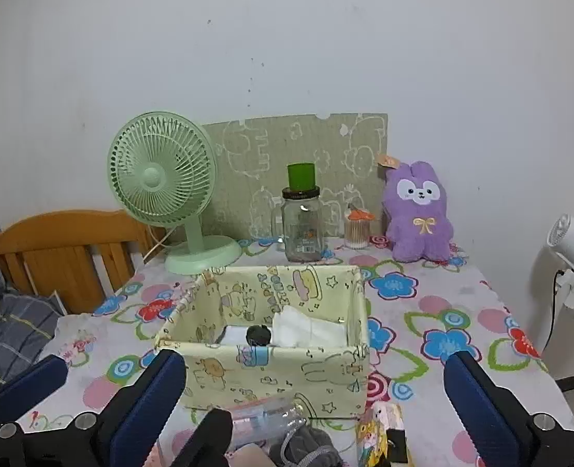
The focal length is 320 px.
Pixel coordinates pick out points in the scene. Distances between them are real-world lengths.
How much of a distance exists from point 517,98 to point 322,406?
76.8 centimetres

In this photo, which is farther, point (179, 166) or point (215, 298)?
point (179, 166)

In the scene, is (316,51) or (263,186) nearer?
(316,51)

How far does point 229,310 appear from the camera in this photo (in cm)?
41.3

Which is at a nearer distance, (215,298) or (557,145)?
(215,298)

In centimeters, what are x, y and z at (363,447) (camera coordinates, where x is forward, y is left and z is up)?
(21.8, -6.1, -17.8)

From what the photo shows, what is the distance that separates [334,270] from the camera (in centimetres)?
37.7

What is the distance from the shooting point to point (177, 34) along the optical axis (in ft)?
2.067

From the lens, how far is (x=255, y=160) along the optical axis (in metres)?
0.718

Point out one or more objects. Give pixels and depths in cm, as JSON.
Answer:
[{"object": "white folded cloth", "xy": [310, 330], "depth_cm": 34.4}, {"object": "small cotton-swab jar", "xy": [357, 229], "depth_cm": 65.0}, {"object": "green desk fan", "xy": [167, 188], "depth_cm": 52.3}, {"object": "purple plush rabbit", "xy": [418, 214], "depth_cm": 57.6}, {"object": "grey rolled sock", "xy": [312, 460], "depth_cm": 20.0}, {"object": "small yellow plush toy", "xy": [382, 447], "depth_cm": 19.3}]

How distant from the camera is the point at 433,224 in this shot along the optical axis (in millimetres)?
567

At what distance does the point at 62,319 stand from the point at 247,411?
71.6 cm

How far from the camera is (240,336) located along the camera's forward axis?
1.332 feet

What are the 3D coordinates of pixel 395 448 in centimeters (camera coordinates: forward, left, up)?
(18.9, -7.9, -16.0)

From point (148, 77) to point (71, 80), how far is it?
0.956ft

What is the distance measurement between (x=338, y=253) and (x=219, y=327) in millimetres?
324

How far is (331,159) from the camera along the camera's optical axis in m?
0.693

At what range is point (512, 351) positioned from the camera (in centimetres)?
31.3
